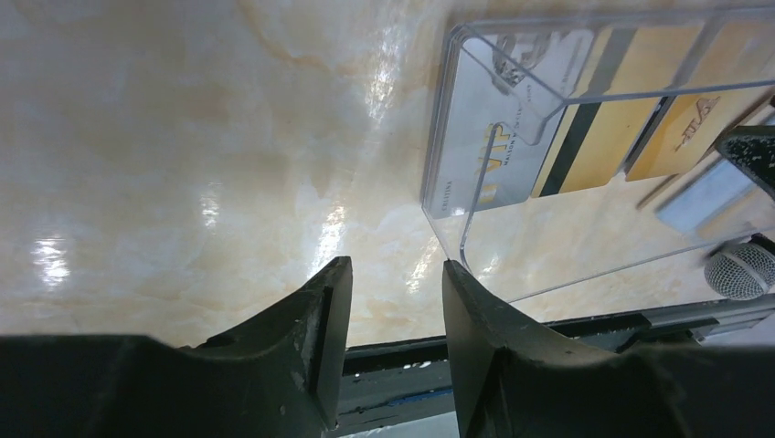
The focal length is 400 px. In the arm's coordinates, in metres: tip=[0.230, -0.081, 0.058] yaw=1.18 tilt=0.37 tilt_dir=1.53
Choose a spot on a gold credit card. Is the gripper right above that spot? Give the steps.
Gold credit card: at (695, 116)
Spot straight below the gripper: (358, 195)
Gap right in the image ≈ 0.199 m
Gap up in the image ≈ 0.008 m
Image right, in the arm's axes = (cos(yaw), sin(yaw)) = (cos(1.18), sin(1.18)) = (0.381, 0.925)
Image up, in the arm's axes = (-sin(yaw), cos(yaw)) = (-0.925, 0.381)
Move = gap right * image right + gap up * image up = 0.199 * (0.381, 0.925) + 0.008 * (-0.925, 0.381) = (0.068, 0.187) m
Target = tip + move = (0.230, -0.081) + (0.068, 0.187) = (0.298, 0.106) m
Distance to move = sqrt(0.068^2 + 0.187^2) = 0.199 m
Lined up (within 0.02 m)? 0.199 >= 0.02, so no
